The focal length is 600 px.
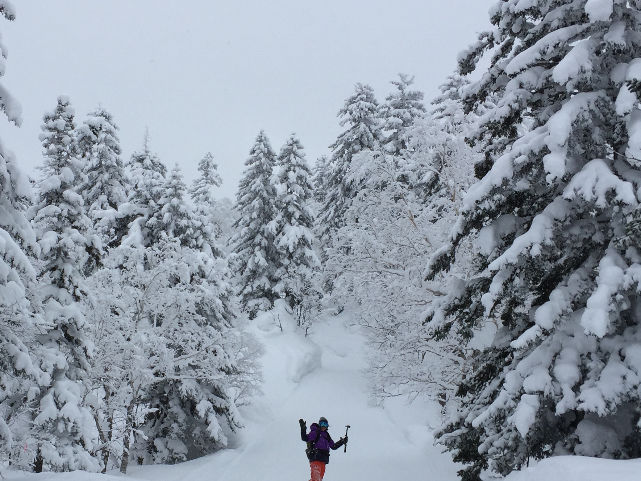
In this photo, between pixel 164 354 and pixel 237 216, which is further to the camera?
pixel 237 216

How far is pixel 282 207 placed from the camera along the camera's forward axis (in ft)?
144

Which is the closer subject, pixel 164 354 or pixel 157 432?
pixel 164 354

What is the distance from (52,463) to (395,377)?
37.2 feet

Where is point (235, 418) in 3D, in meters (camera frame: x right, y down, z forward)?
(-3.99, 8.31, 27.34)

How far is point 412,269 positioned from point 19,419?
12.6 m

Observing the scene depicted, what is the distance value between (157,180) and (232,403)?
473 inches

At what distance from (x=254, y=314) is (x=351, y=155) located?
547 inches

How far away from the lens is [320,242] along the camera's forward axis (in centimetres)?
4713

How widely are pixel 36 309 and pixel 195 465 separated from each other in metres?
12.5

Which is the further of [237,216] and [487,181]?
[237,216]

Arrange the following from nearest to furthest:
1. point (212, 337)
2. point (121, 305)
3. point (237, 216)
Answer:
point (121, 305) < point (212, 337) < point (237, 216)

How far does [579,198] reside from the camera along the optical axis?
11.1 m

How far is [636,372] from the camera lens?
34.6ft

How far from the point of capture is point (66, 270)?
1694cm

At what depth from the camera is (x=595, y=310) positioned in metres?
10.1

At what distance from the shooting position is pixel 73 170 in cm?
1796

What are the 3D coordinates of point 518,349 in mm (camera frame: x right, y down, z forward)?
(3529, 2004, 11406)

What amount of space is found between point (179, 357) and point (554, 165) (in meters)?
16.3

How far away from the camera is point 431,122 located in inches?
824

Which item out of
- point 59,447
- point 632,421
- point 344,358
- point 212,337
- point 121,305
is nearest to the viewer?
point 632,421

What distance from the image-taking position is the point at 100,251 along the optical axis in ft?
62.0

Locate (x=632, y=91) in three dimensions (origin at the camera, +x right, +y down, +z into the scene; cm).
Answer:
(262, -124, 573)
